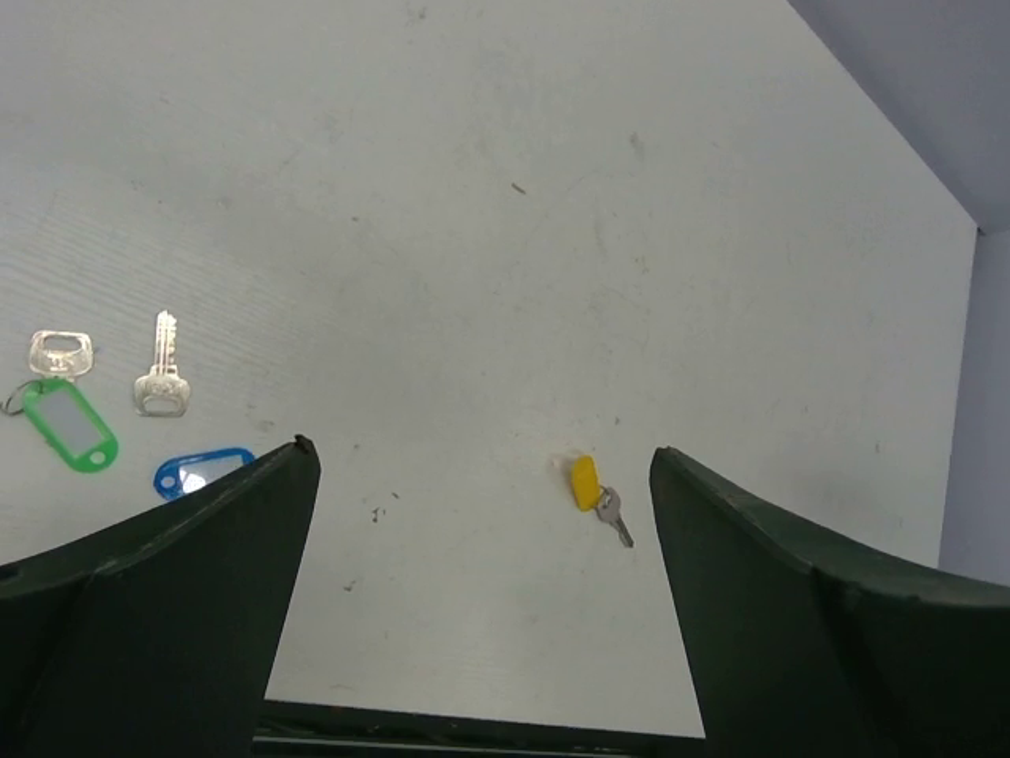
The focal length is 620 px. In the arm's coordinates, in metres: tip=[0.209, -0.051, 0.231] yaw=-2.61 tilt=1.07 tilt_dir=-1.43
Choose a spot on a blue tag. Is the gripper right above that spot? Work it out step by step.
Blue tag: pixel (180, 474)
Going straight down, the gripper lands at: (266, 436)
Offset right in the picture ≈ -0.041 m
Offset up in the picture ≈ -0.019 m
Picture right, in the arm's axes = (cos(yaw), sin(yaw)) = (cos(-2.61), sin(-2.61)) = (-0.862, -0.507)
Picture up, in the arm's axes = (-sin(yaw), cos(yaw)) = (0.507, -0.862)
Move = offset right × picture right + offset up × picture up = -0.041 × (-0.862, -0.507) + (-0.019) × (0.507, -0.862) = (0.026, 0.037) m
Target = tip + move = (0.209, -0.051) + (0.026, 0.037) = (0.235, -0.014) m
Length of the move = √(0.026² + 0.037²) = 0.045 m
Lined up (within 0.02 m)? 0.045 ≥ 0.02, so no
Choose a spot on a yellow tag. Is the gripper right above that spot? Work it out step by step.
Yellow tag: pixel (584, 472)
Going straight down, the gripper lands at: (266, 436)
Offset right in the picture ≈ 0.212 m
Offset up in the picture ≈ -0.027 m
Picture right, in the arm's axes = (cos(yaw), sin(yaw)) = (cos(-2.61), sin(-2.61)) = (-0.862, -0.507)
Picture up, in the arm's axes = (-sin(yaw), cos(yaw)) = (0.507, -0.862)
Move = offset right × picture right + offset up × picture up = 0.212 × (-0.862, -0.507) + (-0.027) × (0.507, -0.862) = (-0.196, -0.084) m
Target = tip + move = (0.209, -0.051) + (-0.196, -0.084) = (0.013, -0.135) m
Length of the move = √((-0.196)² + (-0.084)²) = 0.213 m
Lined up (within 0.02 m)? 0.213 ≥ 0.02, so no
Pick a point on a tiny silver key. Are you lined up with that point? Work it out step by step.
Tiny silver key: pixel (608, 509)
Going straight down, the gripper lands at: (266, 436)
Offset right in the picture ≈ 0.245 m
Offset up in the picture ≈ -0.056 m
Picture right, in the arm's axes = (cos(yaw), sin(yaw)) = (cos(-2.61), sin(-2.61)) = (-0.862, -0.507)
Picture up, in the arm's axes = (-sin(yaw), cos(yaw)) = (0.507, -0.862)
Move = offset right × picture right + offset up × picture up = 0.245 × (-0.862, -0.507) + (-0.056) × (0.507, -0.862) = (-0.240, -0.076) m
Target = tip + move = (0.209, -0.051) + (-0.240, -0.076) = (-0.031, -0.127) m
Length of the move = √((-0.240)² + (-0.076)²) = 0.252 m
Lined up (within 0.02 m)? 0.252 ≥ 0.02, so no
